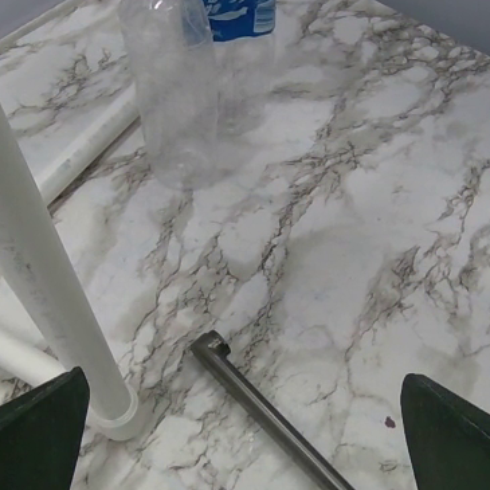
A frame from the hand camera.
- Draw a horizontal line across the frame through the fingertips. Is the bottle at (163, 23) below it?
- No.
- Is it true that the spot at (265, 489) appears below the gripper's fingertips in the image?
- Yes.
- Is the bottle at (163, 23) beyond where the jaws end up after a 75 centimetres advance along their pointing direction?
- No.
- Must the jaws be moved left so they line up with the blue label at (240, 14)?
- Yes.
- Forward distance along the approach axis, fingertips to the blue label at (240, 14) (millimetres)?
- 389 millimetres more.
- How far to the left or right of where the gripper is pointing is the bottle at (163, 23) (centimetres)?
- It comes to 6.5 centimetres left.
